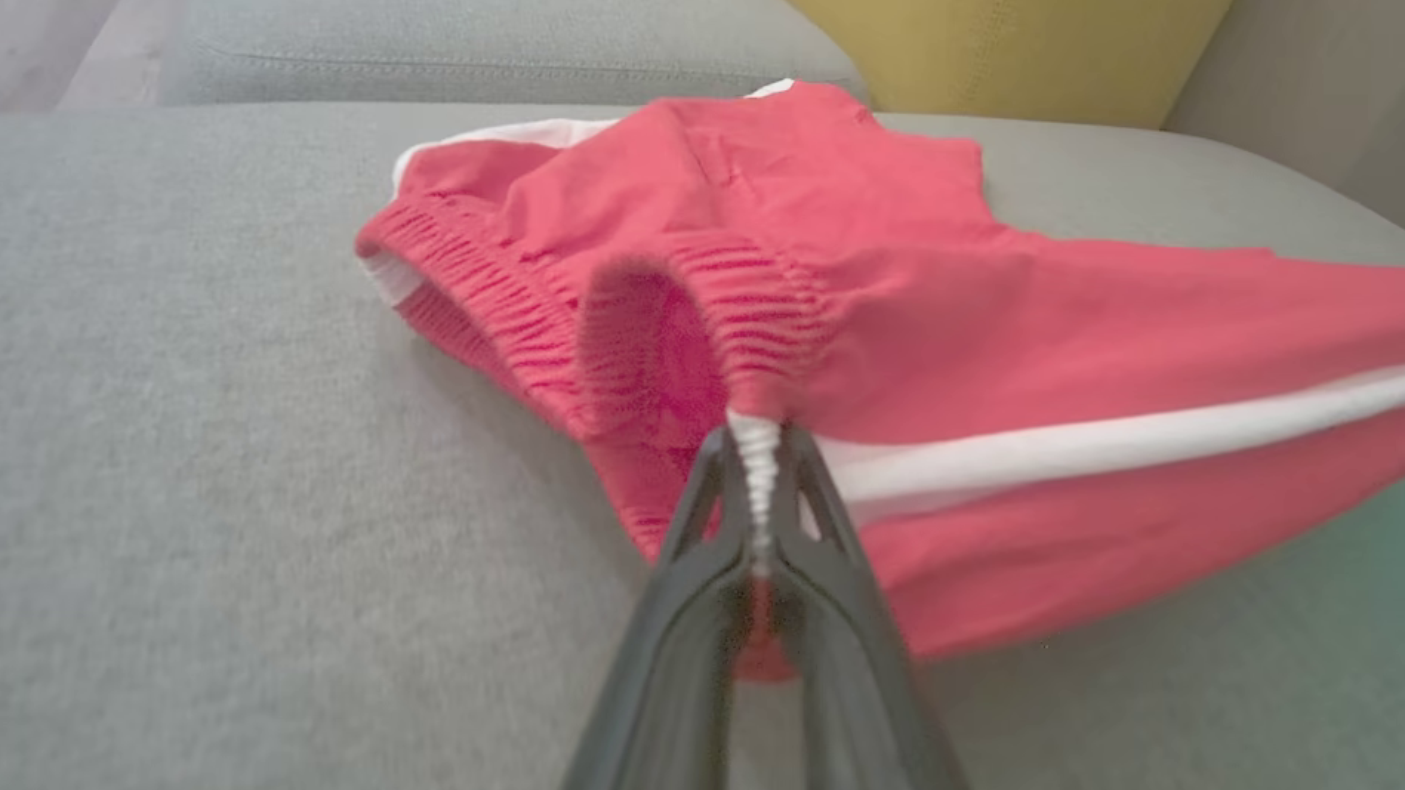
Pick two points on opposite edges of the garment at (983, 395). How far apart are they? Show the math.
Physical size ≈ 25.3 cm
Endpoints: (357, 249), (1377, 488)
Size in pixels = √((1377 − 357)² + (488 − 249)²) = 1048 px
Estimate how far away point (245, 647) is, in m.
0.138
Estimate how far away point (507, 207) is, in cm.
18.2
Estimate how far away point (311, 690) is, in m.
0.135
